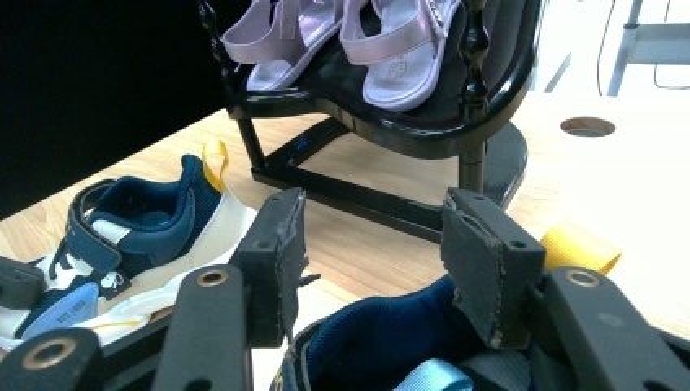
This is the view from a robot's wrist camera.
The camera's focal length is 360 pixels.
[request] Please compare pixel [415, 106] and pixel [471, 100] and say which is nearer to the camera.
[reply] Pixel [471, 100], by the look of it.
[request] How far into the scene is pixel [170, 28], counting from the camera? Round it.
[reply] The depth is 111 centimeters.
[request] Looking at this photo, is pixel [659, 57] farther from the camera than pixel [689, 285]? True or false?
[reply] True
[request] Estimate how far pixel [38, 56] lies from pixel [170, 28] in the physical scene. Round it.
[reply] Close to 36 centimeters.
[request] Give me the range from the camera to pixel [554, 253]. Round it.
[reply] Looks like 12 centimeters.
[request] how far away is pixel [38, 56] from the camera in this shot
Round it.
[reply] It's 89 centimeters away.
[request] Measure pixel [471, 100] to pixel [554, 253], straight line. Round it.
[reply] Roughly 11 centimeters.
